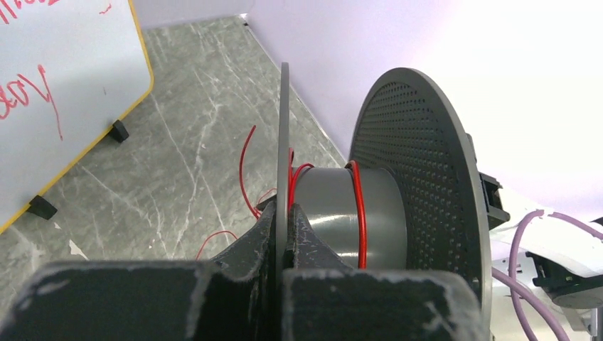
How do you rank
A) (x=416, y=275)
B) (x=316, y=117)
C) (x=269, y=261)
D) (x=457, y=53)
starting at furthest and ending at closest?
(x=316, y=117) → (x=457, y=53) → (x=269, y=261) → (x=416, y=275)

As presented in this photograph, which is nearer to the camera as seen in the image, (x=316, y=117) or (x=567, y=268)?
(x=567, y=268)

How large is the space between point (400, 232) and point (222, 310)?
161 mm

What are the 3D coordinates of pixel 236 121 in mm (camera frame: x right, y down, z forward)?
(-138, -109, 660)

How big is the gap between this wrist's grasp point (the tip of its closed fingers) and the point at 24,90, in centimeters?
35.5

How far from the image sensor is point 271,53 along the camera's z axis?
2.862 ft

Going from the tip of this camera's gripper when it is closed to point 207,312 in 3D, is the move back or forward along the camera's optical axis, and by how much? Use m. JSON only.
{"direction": "back", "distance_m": 0.114}

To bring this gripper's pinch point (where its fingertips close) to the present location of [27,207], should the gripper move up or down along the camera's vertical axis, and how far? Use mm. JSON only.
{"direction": "down", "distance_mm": 25}

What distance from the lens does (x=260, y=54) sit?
0.804 meters

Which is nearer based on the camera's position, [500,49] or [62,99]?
[62,99]

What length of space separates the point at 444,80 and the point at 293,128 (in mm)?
366

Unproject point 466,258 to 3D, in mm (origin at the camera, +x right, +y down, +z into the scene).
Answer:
(72, 37, 132)

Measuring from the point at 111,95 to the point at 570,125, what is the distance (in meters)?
0.844

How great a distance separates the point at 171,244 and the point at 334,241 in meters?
0.376

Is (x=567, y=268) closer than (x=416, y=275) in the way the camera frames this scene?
No

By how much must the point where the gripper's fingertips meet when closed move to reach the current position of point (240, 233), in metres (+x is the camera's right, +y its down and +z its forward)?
(-0.104, 0.094, 0.412)

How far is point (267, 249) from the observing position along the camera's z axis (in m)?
0.089

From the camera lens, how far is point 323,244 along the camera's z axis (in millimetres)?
92

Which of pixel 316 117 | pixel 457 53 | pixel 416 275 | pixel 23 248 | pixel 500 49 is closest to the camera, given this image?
pixel 416 275

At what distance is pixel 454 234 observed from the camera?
0.142 m

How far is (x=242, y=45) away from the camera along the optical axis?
0.771 metres

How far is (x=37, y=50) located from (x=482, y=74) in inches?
29.45

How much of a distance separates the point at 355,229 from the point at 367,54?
2.164 ft

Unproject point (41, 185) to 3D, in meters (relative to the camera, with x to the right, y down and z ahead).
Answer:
(-0.320, 0.016, 0.374)

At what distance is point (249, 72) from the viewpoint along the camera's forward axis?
746 mm

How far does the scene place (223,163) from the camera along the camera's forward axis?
0.596 metres

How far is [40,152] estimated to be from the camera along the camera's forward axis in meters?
0.362
